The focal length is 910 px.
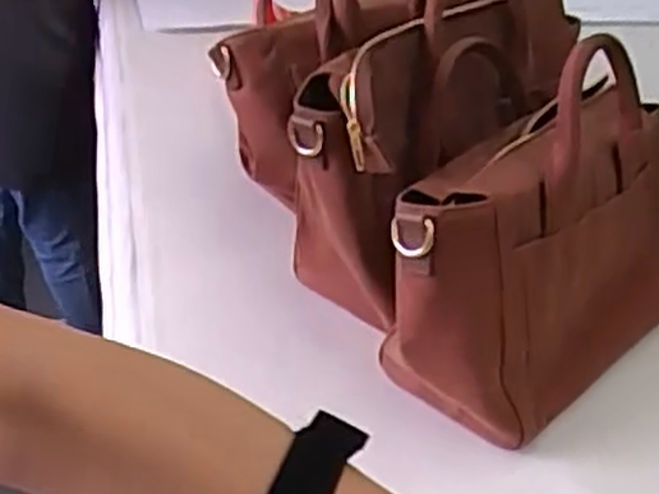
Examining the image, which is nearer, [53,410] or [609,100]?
[53,410]

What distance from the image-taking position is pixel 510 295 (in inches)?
21.81

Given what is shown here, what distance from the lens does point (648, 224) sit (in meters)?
0.677

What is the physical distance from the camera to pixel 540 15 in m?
0.751

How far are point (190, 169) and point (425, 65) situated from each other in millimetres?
298

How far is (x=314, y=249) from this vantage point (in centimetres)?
68.5

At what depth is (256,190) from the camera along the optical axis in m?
0.797

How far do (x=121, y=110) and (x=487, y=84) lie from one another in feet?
1.363

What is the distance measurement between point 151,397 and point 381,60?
0.408 metres

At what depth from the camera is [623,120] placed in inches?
25.78

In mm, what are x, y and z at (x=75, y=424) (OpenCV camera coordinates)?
(-82, 57, 291)

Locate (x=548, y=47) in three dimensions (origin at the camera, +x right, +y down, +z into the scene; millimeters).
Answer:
(183, -165, 773)

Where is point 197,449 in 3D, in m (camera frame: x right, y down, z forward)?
(-0.044, 0.068, 0.302)

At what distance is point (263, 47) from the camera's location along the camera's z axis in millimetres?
761

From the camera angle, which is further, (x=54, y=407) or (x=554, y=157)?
(x=554, y=157)

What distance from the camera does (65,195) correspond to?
1358 millimetres

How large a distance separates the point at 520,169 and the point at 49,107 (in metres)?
0.821

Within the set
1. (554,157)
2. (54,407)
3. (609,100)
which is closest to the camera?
(54,407)

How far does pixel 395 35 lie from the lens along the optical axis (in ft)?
2.129

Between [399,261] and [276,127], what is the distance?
241 millimetres

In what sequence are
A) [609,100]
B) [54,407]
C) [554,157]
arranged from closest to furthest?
[54,407], [554,157], [609,100]

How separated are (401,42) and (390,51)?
0.010m
